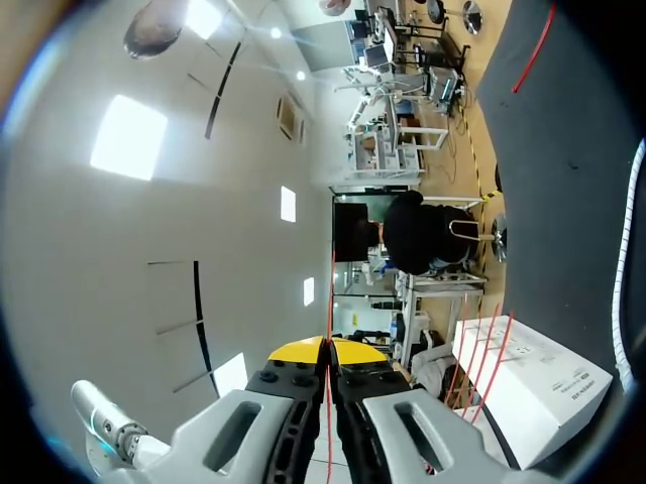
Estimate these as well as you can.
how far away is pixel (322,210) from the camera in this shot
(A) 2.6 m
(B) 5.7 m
B
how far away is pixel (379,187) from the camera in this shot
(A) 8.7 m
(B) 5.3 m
B
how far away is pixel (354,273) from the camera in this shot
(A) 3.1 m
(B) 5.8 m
B
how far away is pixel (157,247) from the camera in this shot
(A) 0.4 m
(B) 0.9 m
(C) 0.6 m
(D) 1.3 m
D
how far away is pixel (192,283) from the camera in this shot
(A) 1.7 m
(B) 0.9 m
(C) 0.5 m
A
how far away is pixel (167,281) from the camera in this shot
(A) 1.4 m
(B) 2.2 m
A
